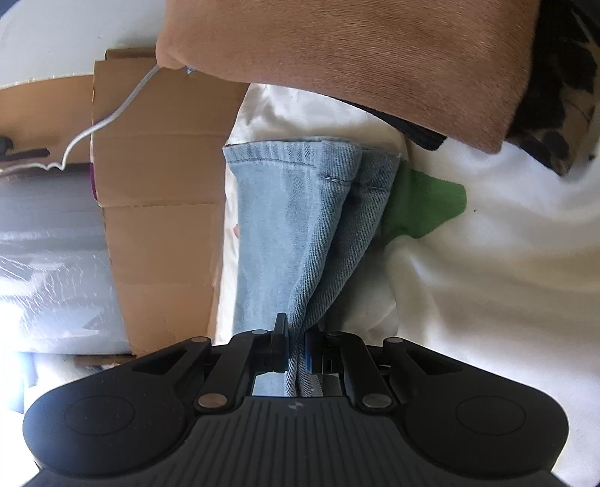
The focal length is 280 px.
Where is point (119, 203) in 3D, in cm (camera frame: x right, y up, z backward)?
(-26.7, 7.5, -35.6)

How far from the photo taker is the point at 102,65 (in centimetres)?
20.9

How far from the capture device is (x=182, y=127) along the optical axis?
0.316 metres

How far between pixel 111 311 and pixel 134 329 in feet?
0.249

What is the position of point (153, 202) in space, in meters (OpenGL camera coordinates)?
(-0.216, 0.076, -0.379)

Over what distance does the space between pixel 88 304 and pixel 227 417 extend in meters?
0.656

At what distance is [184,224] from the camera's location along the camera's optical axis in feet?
1.407

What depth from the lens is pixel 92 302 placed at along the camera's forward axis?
50.9 centimetres

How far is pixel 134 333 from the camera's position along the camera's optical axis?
1.953 feet

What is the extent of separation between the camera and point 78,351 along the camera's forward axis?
0.595m

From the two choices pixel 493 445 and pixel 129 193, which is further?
pixel 129 193

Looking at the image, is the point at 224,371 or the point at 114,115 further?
the point at 114,115

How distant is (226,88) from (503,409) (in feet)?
1.234

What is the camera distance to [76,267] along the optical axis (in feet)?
1.481

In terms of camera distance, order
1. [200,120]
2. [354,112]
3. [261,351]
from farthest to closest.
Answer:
[200,120]
[354,112]
[261,351]

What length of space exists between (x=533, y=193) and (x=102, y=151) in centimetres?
41.8

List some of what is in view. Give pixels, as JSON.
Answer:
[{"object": "white cover", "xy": [487, 262]}, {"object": "white cable", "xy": [112, 116]}, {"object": "stitched hem", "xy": [277, 149]}, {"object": "brown pillow", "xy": [356, 49]}]

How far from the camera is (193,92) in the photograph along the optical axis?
0.939ft
